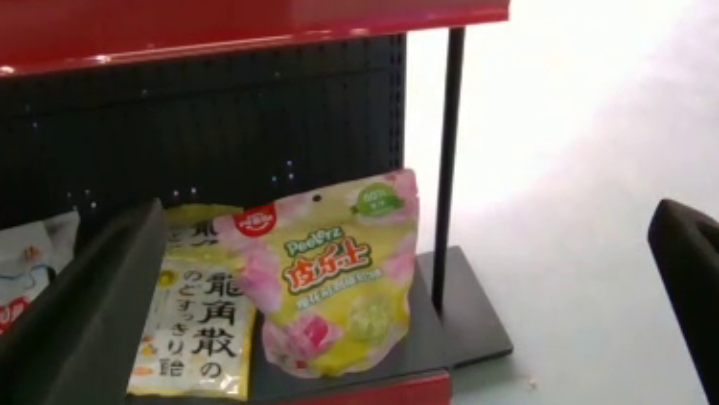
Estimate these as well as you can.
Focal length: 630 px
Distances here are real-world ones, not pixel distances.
- straight-line distance pixel 238,202 to pixel 123,156: 15.0 centimetres
- straight-line distance pixel 50,66 to pixel 679,18: 222.2 centimetres
- straight-line distance pixel 123,175 to pixel 457,329: 72.9 centimetres
